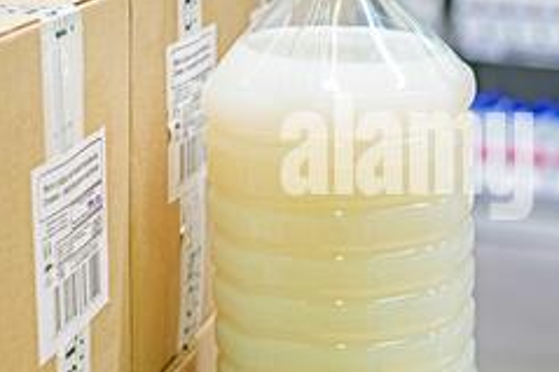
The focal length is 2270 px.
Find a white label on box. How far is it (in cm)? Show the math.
Location: (71, 242)
Edges: (43, 363), (83, 141)
Size in pixels = sqrt((83 - 43)**2 + (363 - 141)**2) = 226 px
True size ~ 12.6 cm
Distance from the camera = focal length * true size / size in pixels = 2270 * 12.6 / 226 = 126.6 cm
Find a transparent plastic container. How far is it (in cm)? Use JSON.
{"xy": [342, 235], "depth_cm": 133.5}
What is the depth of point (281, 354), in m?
1.36
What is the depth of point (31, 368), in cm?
123.2
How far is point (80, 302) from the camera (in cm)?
129.1
